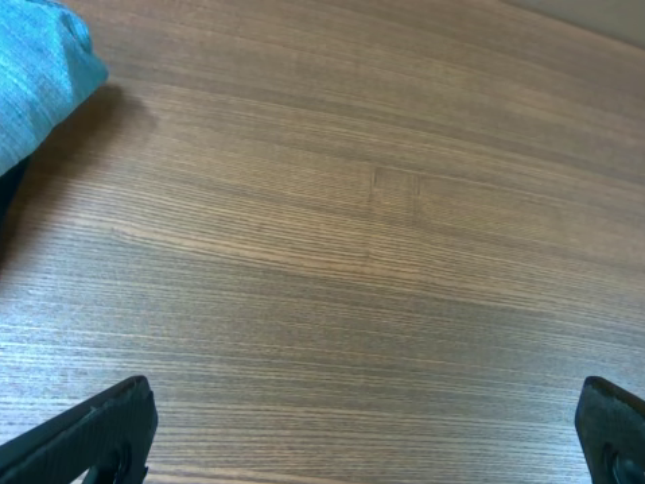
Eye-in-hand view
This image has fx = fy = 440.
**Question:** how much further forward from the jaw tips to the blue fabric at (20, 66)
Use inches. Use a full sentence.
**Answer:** The approach depth from the fingertips to the blue fabric at (20, 66) is about 7.0 in.

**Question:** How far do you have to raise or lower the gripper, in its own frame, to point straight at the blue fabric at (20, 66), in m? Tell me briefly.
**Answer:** It's 0.055 m up.

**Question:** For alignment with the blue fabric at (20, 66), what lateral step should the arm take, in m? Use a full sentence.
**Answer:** To be in line with the blue fabric at (20, 66), the fingertips should slide 0.187 m left.

